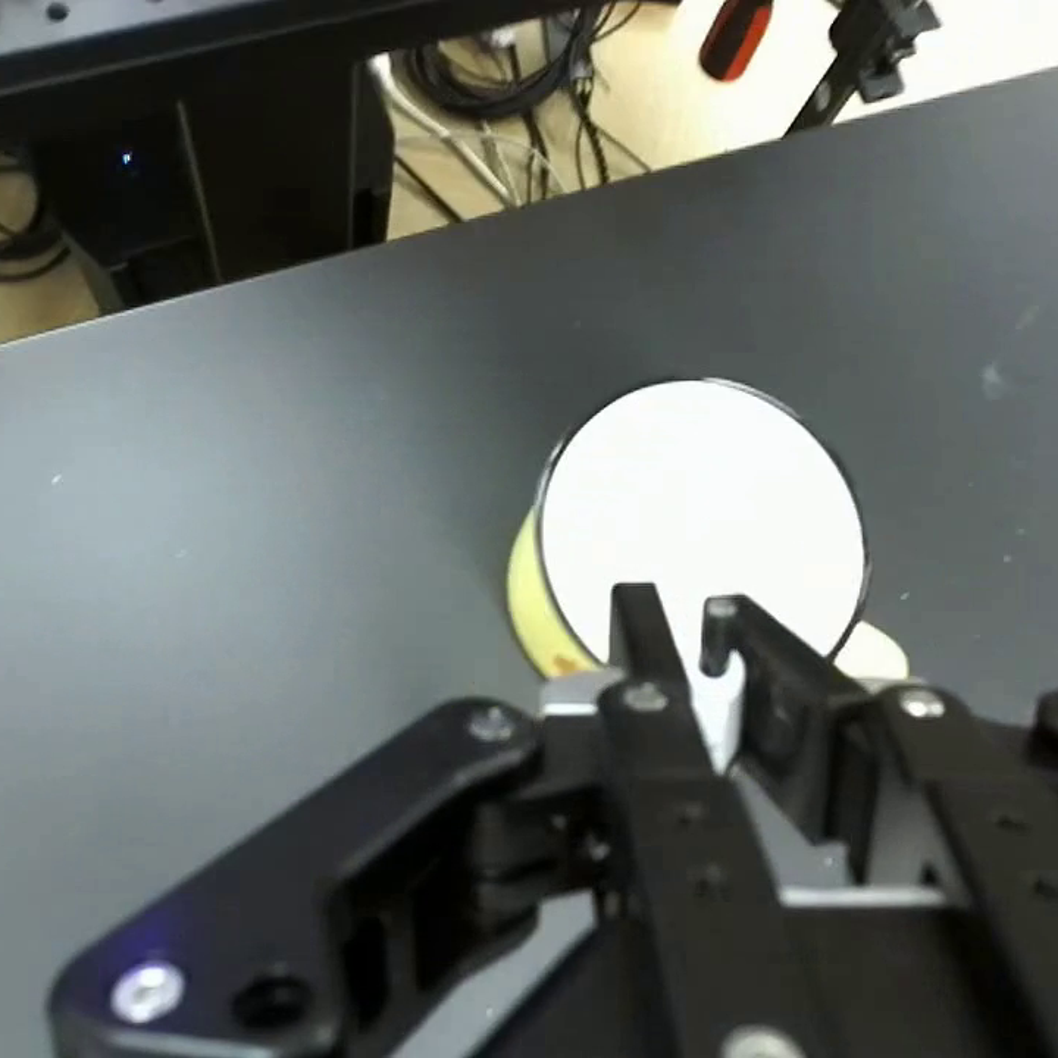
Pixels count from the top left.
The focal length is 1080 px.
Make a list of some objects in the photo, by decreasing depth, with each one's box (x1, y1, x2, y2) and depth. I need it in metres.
black cable: [403, 7, 602, 122], 1.272 m
yellow enamel mug: [507, 379, 870, 677], 0.293 m

